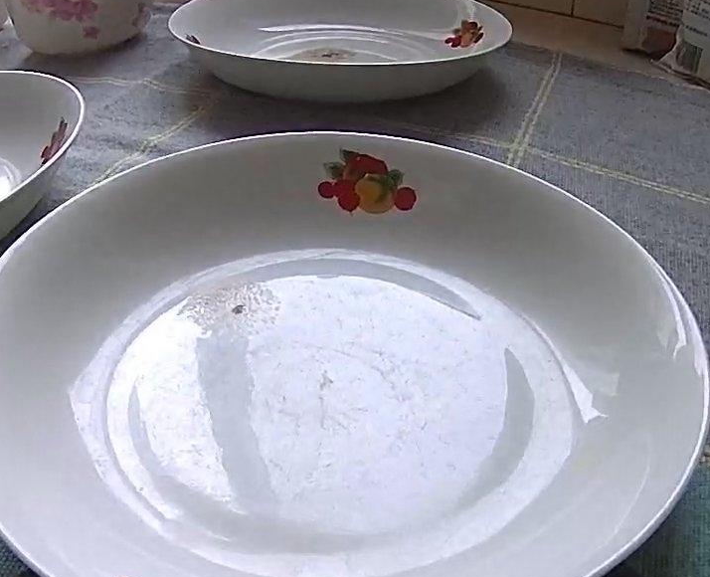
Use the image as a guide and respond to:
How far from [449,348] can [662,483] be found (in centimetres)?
8.2

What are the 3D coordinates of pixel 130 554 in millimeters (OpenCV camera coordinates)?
(-44, 51, 134)

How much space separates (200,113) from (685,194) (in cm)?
22.4

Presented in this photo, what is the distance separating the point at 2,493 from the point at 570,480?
0.121m

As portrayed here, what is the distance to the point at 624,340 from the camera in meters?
0.182

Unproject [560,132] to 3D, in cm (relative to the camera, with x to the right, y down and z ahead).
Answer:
(9.7, -7.6, 34.0)

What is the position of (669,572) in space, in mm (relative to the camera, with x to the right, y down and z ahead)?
(71, 62, 147)

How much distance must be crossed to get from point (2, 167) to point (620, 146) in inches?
10.86

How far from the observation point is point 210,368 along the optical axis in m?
0.192

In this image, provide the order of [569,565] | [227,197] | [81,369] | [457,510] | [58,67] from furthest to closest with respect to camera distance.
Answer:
[58,67] → [227,197] → [81,369] → [457,510] → [569,565]

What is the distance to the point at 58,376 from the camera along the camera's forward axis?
176 mm

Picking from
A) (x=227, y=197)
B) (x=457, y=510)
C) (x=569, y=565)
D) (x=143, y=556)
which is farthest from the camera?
(x=227, y=197)

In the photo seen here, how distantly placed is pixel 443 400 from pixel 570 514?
0.050 metres

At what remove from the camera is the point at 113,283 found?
20.7 centimetres

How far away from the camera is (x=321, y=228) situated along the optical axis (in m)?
0.239

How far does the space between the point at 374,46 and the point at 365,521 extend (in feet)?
1.041

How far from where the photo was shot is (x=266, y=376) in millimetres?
190

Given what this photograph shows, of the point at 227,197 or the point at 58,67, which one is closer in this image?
the point at 227,197

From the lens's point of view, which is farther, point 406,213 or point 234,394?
point 406,213

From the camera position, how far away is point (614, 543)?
0.113 m

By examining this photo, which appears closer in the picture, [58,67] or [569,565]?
[569,565]

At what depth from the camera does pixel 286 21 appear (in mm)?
431

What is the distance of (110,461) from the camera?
162mm
